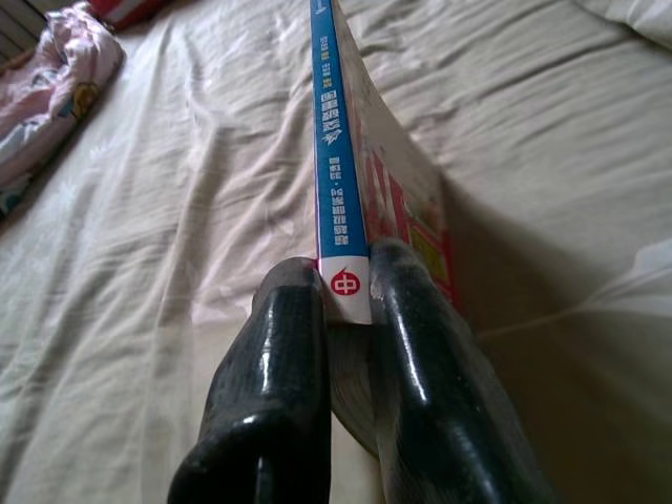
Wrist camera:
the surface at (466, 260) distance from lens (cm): 24
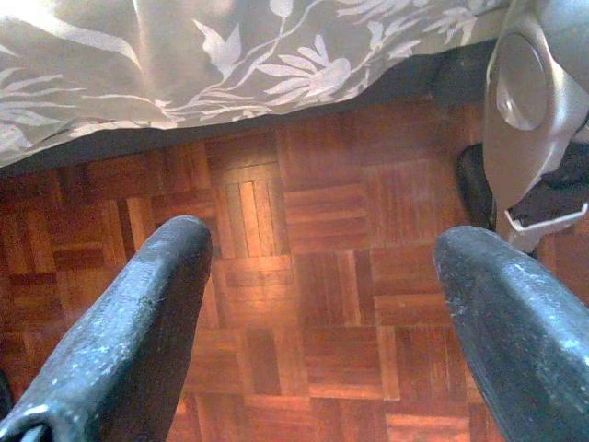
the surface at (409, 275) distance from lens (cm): 62
